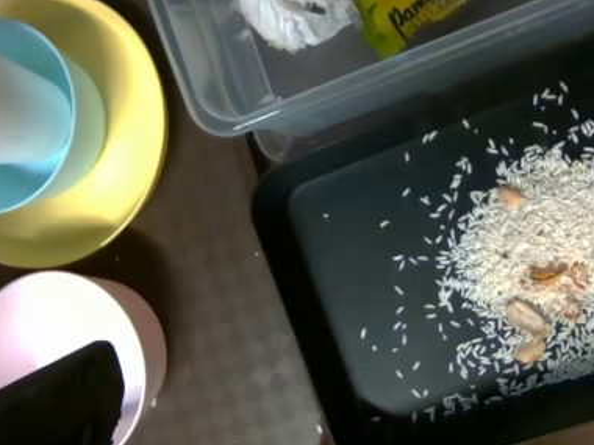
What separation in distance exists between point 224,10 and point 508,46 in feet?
0.596

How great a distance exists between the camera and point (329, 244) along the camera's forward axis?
1.055 feet

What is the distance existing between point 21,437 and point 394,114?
10.11 inches

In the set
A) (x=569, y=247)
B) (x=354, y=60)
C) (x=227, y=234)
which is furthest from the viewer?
(x=227, y=234)

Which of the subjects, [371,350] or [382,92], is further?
[371,350]

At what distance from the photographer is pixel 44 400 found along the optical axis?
8.2 centimetres

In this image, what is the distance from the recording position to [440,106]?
0.288m

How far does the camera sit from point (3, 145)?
1.011ft

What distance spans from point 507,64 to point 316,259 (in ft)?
0.535

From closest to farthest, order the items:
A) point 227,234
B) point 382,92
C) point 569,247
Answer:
1. point 382,92
2. point 569,247
3. point 227,234

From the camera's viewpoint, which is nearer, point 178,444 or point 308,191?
point 308,191

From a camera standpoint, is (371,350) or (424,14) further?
(371,350)

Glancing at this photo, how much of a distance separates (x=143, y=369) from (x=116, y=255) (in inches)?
3.45

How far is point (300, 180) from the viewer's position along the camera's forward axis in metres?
0.321

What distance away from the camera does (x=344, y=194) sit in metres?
0.318

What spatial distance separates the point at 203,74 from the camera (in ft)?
0.802

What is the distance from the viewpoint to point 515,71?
0.893 ft

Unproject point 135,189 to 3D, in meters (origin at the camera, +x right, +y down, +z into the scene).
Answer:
(-0.105, -0.022, 0.351)

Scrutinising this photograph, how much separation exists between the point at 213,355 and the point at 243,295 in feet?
0.145

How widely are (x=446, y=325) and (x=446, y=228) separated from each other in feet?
0.193

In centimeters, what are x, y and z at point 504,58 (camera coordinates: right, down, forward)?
(11.2, -8.9, 25.8)

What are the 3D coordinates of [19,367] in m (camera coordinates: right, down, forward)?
(-0.181, 0.096, 0.365)

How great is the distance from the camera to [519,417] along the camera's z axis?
0.277 metres
